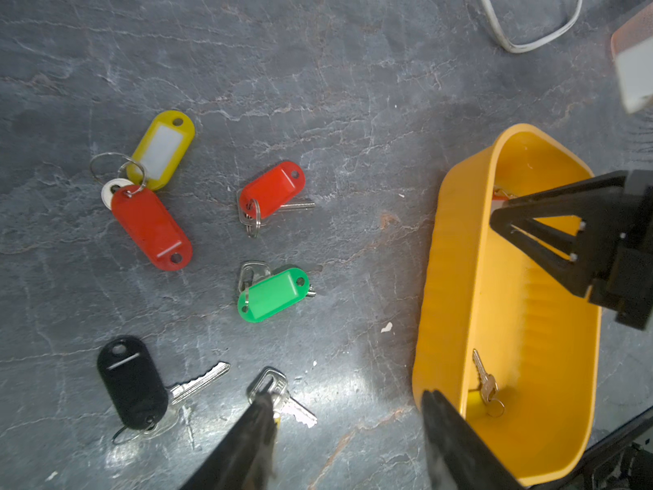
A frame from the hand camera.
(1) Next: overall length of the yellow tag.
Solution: 40 mm.
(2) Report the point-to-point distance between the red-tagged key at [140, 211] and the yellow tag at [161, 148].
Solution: 36 mm.
